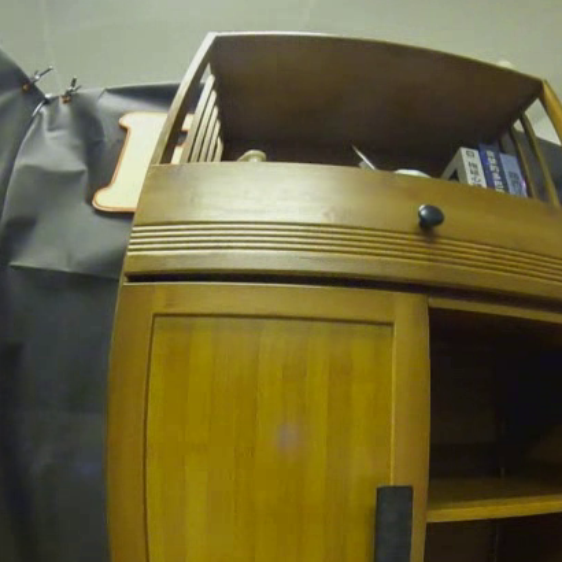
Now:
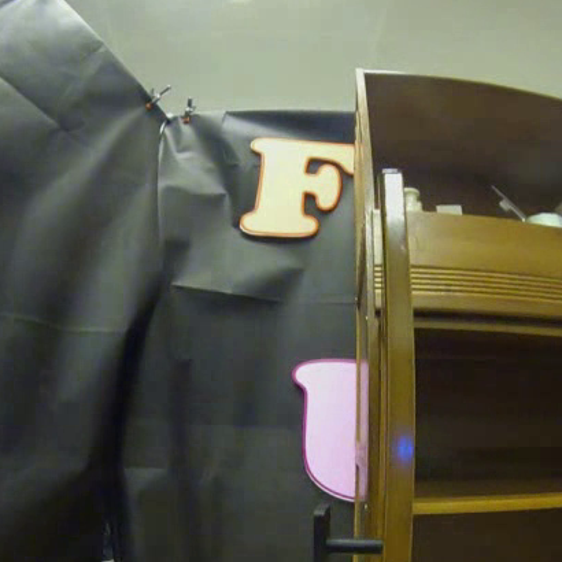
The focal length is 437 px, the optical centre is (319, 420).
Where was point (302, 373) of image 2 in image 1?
hidden
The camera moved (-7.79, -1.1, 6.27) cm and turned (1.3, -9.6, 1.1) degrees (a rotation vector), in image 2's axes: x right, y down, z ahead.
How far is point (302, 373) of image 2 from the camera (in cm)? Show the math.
In image 1: hidden, so can't triangulate
Depth by eye ≈ 80.8 cm
